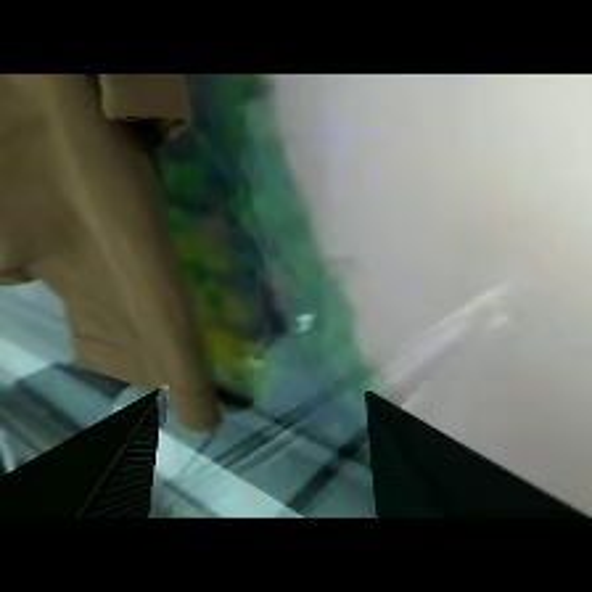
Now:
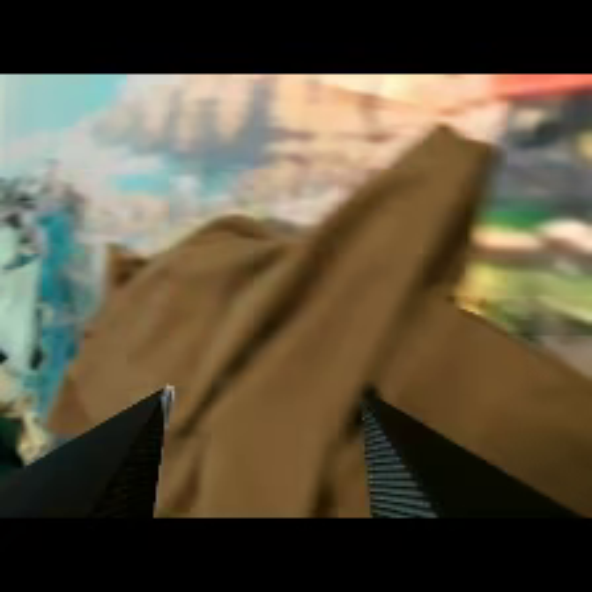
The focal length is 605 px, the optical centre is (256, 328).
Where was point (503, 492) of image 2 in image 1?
on the gripper
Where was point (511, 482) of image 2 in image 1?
on the gripper
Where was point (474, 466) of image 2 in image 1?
on the gripper
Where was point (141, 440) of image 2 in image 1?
on the gripper
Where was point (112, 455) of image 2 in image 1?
on the gripper
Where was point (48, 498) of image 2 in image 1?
on the gripper
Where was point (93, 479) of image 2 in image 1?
on the gripper
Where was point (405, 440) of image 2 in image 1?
on the gripper
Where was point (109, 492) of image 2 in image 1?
on the gripper
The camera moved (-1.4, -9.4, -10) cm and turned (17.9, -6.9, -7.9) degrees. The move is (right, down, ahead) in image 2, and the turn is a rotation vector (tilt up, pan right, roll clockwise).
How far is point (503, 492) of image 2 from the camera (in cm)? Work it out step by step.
In image 1: it moves with the camera, so can't triangulate
Depth ≈ 13.2 cm
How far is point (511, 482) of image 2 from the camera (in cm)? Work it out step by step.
In image 1: it moves with the camera, so can't triangulate
Depth ≈ 13.7 cm
